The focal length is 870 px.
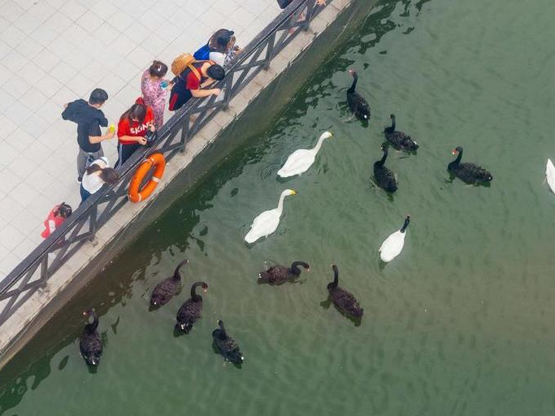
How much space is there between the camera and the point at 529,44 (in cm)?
2093

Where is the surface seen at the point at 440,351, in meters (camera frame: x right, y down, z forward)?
(3.20, 2.82, 17.20)

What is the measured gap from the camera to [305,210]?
18.4 m

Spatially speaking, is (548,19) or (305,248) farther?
(548,19)

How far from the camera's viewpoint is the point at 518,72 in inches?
807

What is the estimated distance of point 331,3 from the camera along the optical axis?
65.5 ft

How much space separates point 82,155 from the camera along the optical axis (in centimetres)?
1619

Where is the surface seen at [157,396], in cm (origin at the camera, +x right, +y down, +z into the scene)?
(-227, 355, 1646)

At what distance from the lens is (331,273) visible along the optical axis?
17816mm

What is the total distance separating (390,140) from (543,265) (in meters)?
4.19

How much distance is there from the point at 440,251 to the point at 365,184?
2150 millimetres

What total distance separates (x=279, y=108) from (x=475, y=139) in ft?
14.7

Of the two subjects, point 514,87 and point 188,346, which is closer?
point 188,346

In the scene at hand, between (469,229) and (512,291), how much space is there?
1585 mm

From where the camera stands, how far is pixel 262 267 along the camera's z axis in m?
17.7

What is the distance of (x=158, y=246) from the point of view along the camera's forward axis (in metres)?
17.9

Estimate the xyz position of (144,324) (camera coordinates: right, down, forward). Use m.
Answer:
(-2.60, 2.27, 16.99)

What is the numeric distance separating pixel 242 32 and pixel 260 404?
26.3ft

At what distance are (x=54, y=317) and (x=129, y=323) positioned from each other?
1.44 m

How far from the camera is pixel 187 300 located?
56.2 ft
